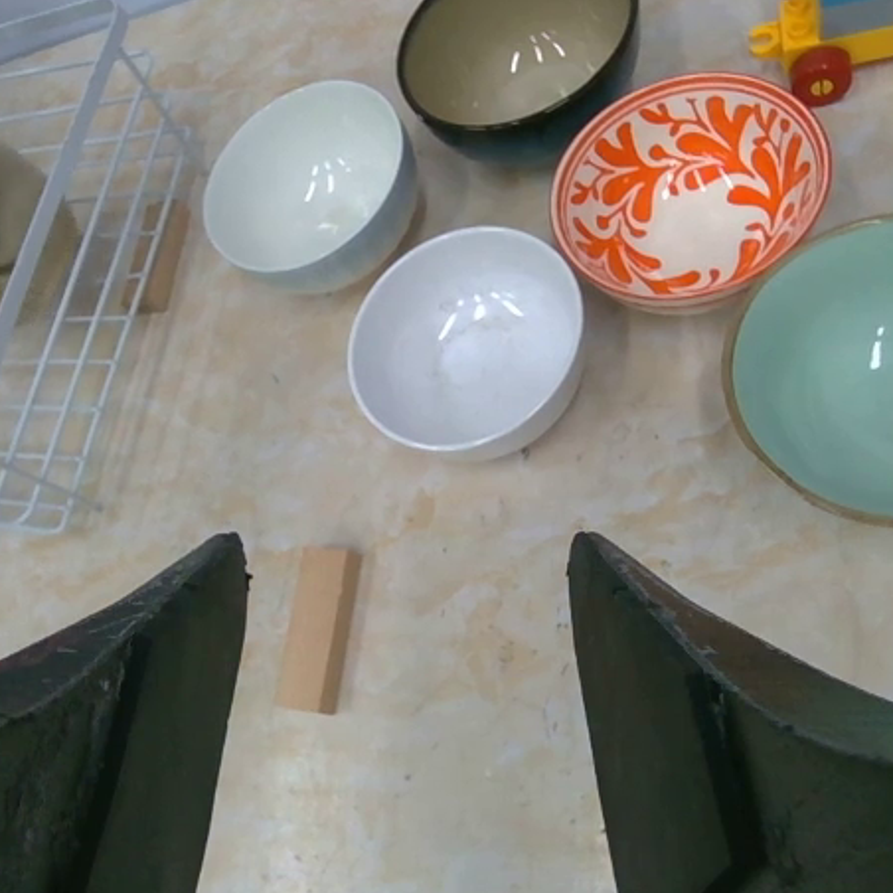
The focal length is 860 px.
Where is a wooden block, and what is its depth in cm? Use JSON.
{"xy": [326, 587], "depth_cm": 40.1}
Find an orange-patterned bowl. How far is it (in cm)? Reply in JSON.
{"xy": [692, 172], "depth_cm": 40.0}
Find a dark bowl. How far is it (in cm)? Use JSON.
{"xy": [518, 40], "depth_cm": 45.6}
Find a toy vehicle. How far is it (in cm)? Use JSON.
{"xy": [886, 4], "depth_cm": 37.3}
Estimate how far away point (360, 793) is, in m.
0.373
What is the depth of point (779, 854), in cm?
6.4
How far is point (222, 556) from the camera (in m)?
0.129
